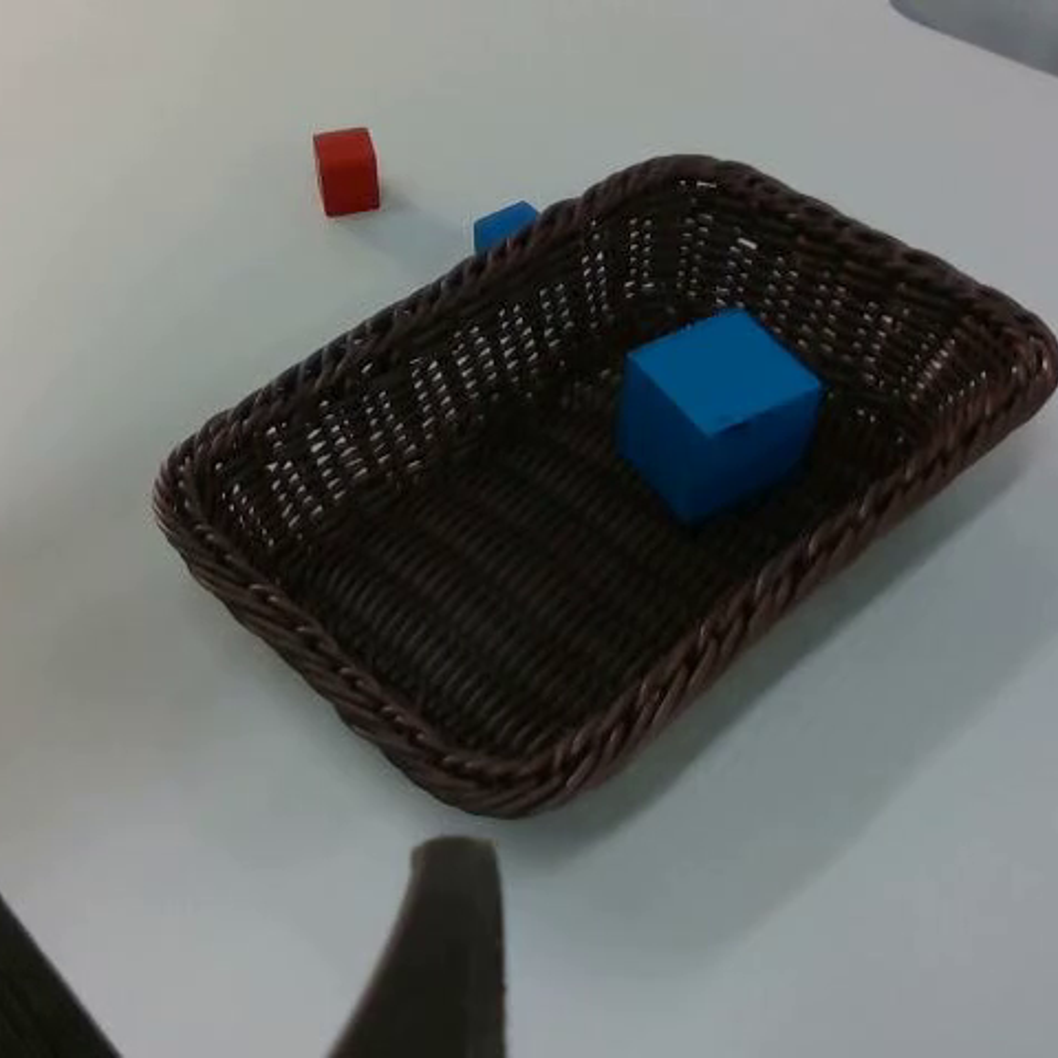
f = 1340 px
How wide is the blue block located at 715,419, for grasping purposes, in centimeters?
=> About 7.5 centimeters
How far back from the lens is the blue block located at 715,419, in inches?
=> About 18.5 inches
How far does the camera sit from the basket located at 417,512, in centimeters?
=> About 52.9 centimeters
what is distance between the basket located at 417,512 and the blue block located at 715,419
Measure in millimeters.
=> About 122 millimeters
